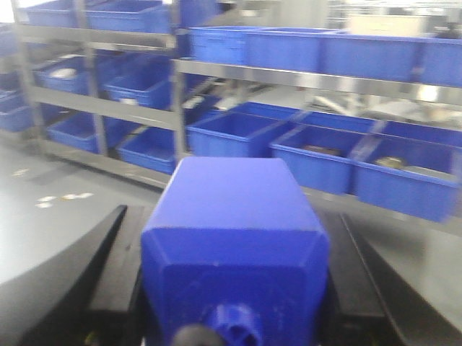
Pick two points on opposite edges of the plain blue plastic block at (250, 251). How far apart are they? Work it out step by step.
Physical span ≈ 4.2 cm
Edge pixels: (141, 251), (328, 251)
Span in pixels = 328 - 141 = 187 px
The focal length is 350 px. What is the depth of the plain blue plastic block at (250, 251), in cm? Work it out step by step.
Distance = focal length * physical span / span in pixels = 350 * 4.2 / 187 = 7.9 cm
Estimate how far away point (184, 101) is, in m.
1.909
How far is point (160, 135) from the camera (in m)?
2.433
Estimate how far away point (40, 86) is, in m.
2.566
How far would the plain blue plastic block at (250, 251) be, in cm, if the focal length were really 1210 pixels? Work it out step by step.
Distance = focal length * physical span / span in pixels = 1210 * 4.2 / 187 = 27.2 cm
